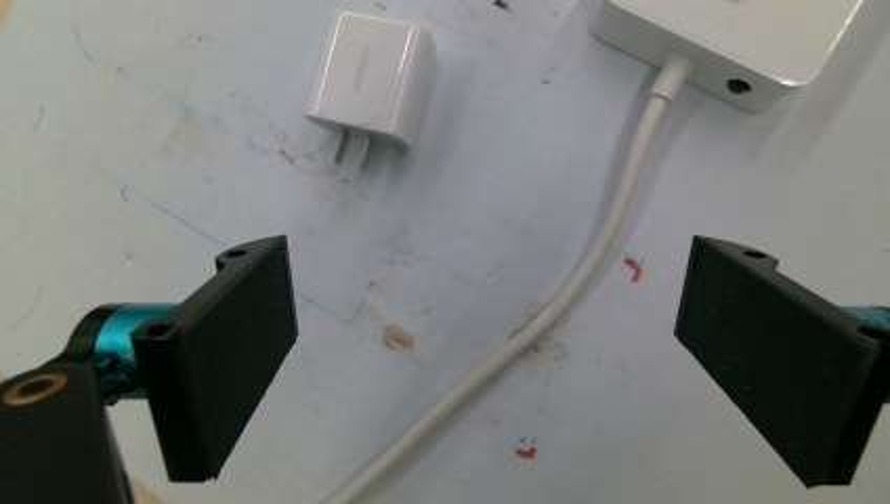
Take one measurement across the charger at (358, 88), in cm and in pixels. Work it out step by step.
Actual size ~ 4.6 cm
Endpoints: (314, 78), (420, 104)
Size in the image = sqrt((420 - 314)**2 + (104 - 78)**2) = 109 px
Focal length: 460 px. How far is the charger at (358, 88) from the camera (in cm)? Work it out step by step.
Distance from the camera = focal length * actual size / size in the image = 460 * 4.6 / 109 = 19.4 cm
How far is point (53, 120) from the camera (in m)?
0.246
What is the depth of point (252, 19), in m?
0.229
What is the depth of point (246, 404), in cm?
8.3
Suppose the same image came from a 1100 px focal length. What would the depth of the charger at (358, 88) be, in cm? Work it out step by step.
Distance from the camera = focal length * actual size / size in the image = 1100 * 4.6 / 109 = 46.4 cm
